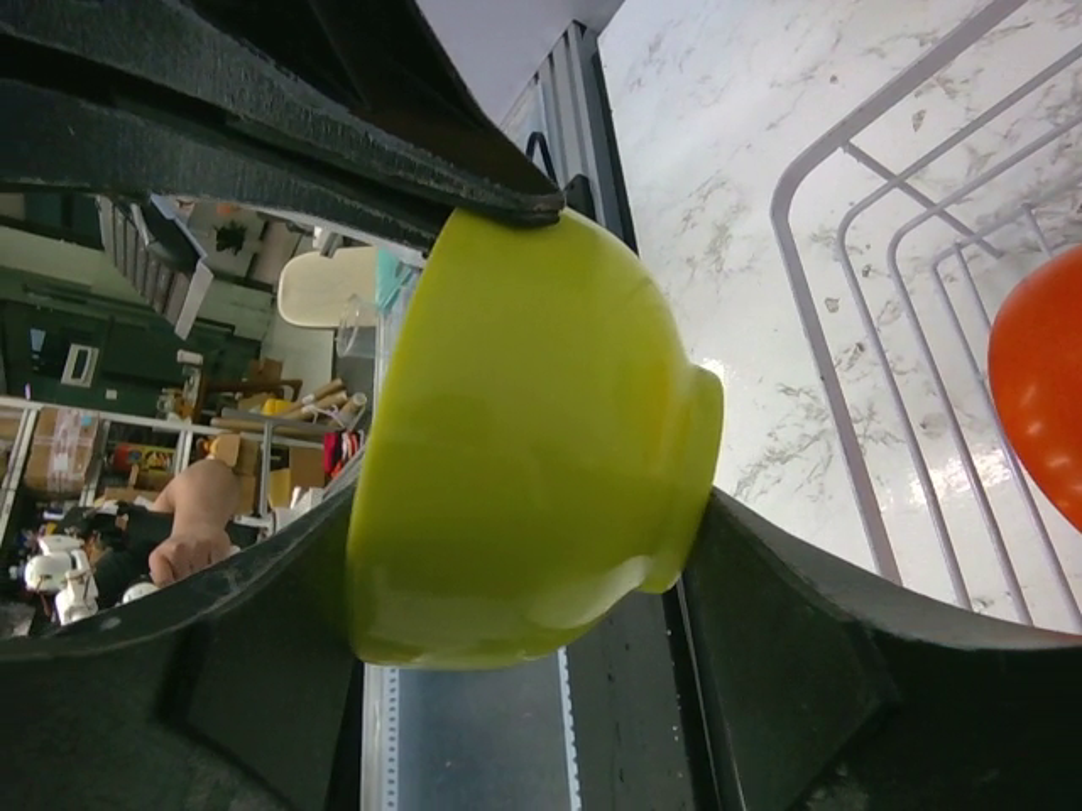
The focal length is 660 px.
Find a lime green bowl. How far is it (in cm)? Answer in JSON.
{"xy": [543, 455], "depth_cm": 10.5}
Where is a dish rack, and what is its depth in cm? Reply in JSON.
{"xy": [1005, 210], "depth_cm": 30.3}
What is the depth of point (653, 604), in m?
0.449
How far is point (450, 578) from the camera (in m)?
0.106
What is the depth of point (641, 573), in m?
0.123
